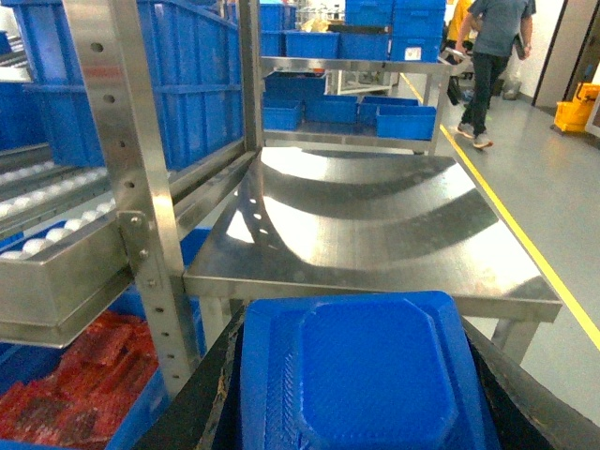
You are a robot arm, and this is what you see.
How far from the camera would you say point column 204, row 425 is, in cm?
6.2 centimeters
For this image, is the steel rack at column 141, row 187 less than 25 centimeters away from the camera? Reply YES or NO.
NO
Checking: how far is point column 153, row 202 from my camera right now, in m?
0.474 meters
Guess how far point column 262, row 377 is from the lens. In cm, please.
7.2 centimeters
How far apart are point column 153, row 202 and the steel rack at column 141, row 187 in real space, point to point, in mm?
23 millimeters
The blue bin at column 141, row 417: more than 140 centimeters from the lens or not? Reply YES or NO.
NO
